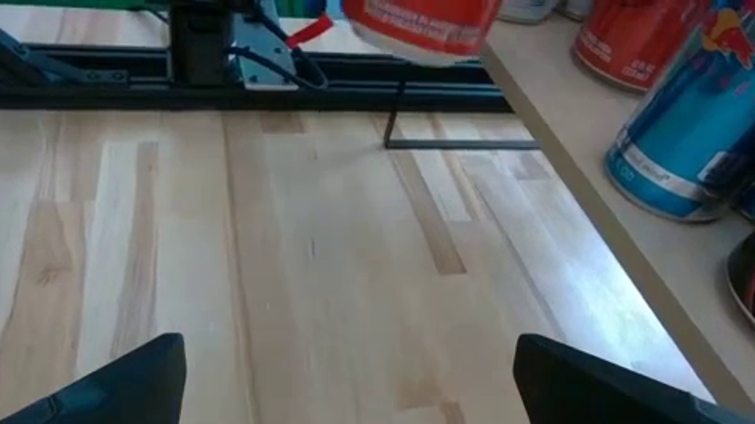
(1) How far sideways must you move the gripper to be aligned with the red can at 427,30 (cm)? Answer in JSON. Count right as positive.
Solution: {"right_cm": 3.4}
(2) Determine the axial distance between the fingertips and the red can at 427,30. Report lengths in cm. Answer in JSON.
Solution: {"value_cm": 12.6}
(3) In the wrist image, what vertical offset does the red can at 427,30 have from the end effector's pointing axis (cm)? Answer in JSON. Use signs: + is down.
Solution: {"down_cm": -7.6}
